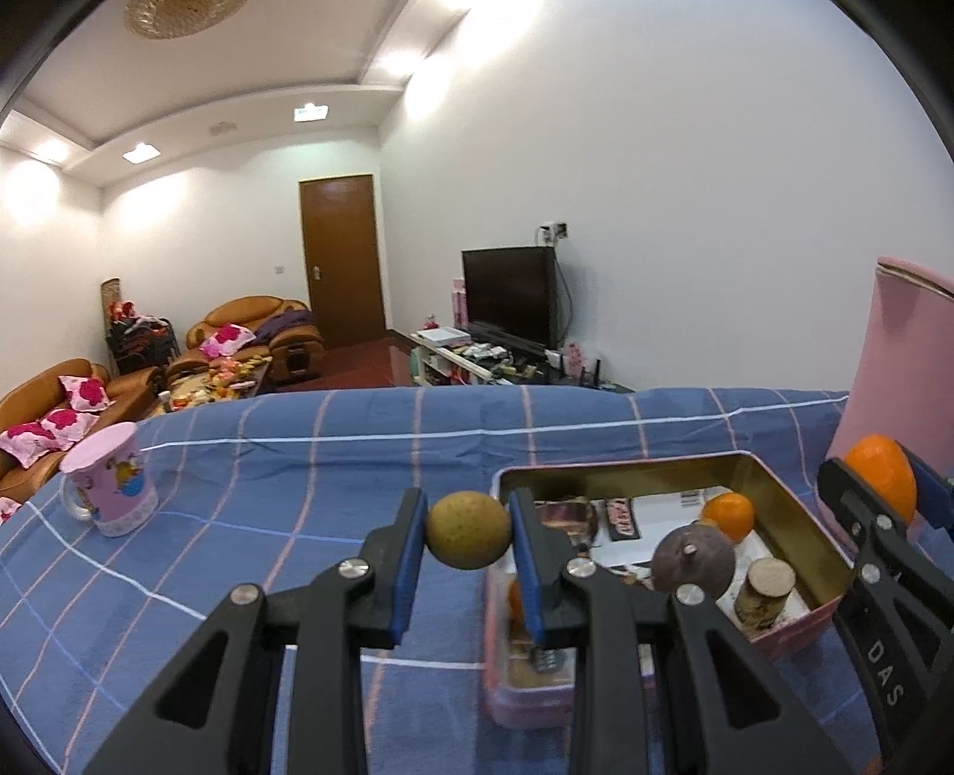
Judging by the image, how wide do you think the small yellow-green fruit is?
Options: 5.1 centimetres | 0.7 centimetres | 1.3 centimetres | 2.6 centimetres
2.6 centimetres
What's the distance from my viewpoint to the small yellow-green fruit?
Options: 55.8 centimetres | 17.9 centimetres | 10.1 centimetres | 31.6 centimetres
10.1 centimetres
